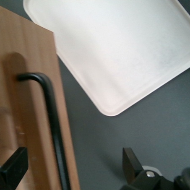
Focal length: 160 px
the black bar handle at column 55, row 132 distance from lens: 14.8 cm
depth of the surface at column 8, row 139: 14.0 cm
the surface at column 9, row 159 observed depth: 11.6 cm
